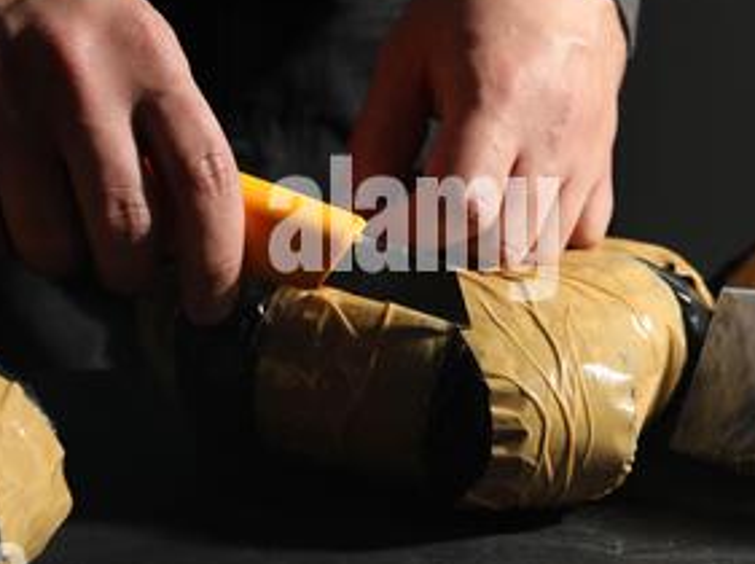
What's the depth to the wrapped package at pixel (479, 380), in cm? Approximately 89.8 centimeters.
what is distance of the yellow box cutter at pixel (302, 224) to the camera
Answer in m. Approximately 0.923 meters.
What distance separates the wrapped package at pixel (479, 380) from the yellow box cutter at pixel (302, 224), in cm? Approximately 9.6 centimeters.
